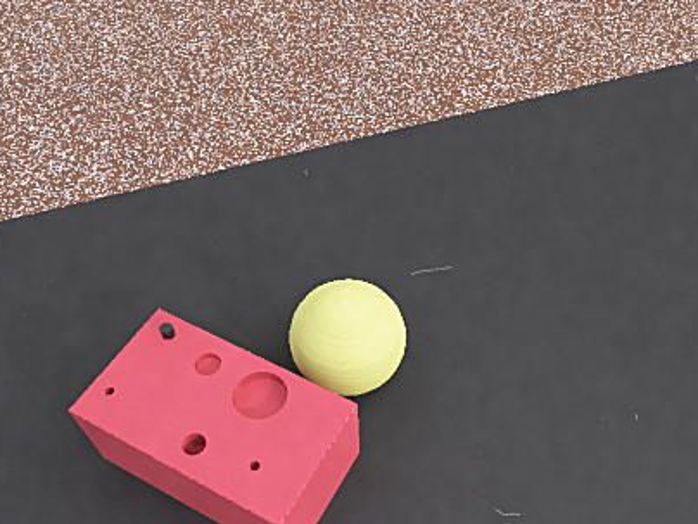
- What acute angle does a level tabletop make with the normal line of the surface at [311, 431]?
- 90 deg
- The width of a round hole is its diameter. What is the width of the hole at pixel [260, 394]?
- 0.028 meters
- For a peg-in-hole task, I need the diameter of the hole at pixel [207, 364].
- 0.014 meters
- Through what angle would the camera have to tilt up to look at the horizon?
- 50 deg
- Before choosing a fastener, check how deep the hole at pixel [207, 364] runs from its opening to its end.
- 0.004 meters
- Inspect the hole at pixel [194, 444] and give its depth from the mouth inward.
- 0.013 meters
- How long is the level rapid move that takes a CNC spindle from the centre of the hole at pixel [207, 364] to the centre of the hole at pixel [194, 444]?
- 0.046 meters
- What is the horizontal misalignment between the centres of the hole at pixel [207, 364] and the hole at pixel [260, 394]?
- 0.034 meters
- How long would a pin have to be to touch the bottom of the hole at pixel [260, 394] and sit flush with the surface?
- 0.007 meters
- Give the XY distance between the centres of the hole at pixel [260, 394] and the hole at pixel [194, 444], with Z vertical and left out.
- 0.040 meters
